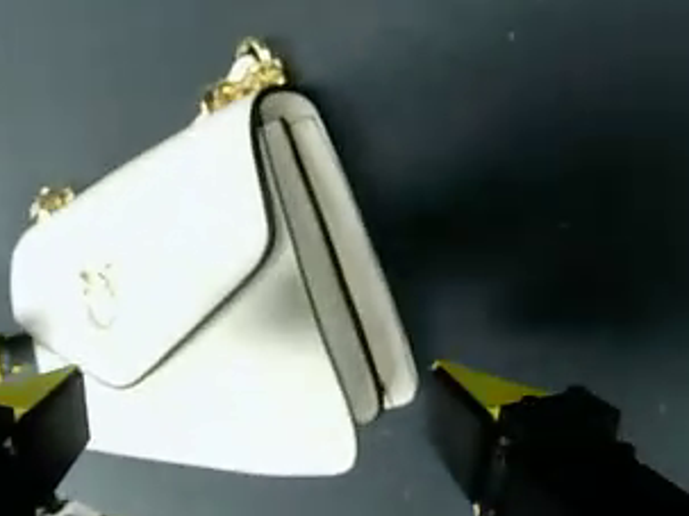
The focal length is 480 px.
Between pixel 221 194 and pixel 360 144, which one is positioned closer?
pixel 221 194

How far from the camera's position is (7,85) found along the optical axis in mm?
297

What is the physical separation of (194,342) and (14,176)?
0.900ft

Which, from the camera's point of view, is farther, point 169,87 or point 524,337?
point 169,87

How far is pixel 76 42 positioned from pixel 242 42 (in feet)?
0.46

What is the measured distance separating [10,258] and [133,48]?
258mm

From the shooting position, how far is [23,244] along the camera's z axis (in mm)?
223

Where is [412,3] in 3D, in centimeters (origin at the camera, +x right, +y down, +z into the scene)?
(2.7, -8.8, 15.2)

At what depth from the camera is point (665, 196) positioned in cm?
13.1

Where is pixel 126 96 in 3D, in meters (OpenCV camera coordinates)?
(-0.117, -0.086, 0.231)

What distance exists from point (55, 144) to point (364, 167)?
0.742 ft

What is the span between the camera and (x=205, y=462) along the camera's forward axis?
0.595 ft

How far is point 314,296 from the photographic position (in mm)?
145

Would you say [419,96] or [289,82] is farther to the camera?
[289,82]

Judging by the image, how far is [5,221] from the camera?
0.34m

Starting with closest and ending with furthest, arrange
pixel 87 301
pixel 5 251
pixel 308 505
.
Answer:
pixel 87 301, pixel 308 505, pixel 5 251

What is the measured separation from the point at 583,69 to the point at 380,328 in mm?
114

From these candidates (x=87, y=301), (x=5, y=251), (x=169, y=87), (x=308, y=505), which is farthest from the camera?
(x=5, y=251)

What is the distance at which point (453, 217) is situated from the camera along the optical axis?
168 mm

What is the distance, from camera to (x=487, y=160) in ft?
0.52

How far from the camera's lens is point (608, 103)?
13.3 cm

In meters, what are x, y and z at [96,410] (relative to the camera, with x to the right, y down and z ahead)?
(-0.122, 0.083, 0.216)
